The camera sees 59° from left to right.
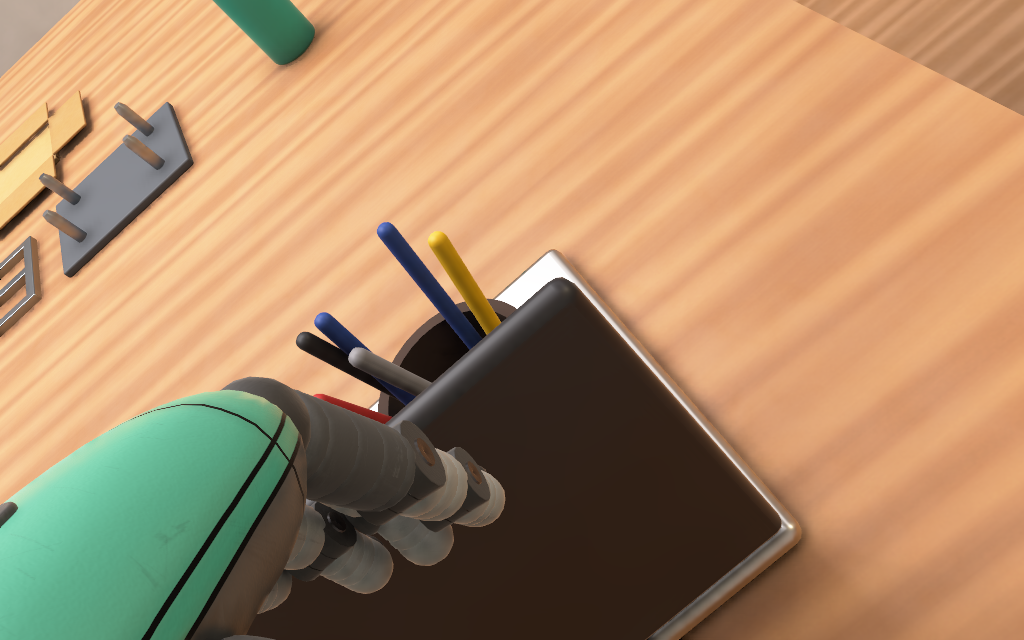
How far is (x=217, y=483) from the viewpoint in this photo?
0.360ft

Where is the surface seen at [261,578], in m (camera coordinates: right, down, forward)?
(-0.031, 0.032, 0.109)

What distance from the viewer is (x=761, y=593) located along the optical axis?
0.49m

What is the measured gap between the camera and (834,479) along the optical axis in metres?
0.50

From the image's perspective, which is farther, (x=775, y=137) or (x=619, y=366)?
(x=775, y=137)

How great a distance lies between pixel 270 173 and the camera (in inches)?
39.85

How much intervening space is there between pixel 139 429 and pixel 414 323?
638 millimetres

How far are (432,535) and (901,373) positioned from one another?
383mm

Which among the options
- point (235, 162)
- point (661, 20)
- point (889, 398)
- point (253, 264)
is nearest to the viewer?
point (889, 398)

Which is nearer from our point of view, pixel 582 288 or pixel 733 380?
pixel 733 380

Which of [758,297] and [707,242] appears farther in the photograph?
[707,242]

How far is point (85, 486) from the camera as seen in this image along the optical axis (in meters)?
0.10

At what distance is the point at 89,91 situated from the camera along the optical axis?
1460 mm

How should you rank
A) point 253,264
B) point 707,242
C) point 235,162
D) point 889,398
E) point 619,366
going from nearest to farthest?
point 619,366, point 889,398, point 707,242, point 253,264, point 235,162

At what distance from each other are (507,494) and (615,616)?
13.8cm

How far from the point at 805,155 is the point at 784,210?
4.7 centimetres

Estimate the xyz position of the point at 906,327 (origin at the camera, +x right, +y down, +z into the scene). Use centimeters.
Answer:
(23.1, 0.4, 52.6)

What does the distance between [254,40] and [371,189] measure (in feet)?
1.15

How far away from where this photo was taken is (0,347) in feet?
3.77

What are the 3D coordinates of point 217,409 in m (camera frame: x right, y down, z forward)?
(-0.041, 0.012, 0.125)

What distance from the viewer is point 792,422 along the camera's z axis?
53.3 cm

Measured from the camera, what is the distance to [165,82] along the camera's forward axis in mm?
1310

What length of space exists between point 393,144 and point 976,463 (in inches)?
24.62
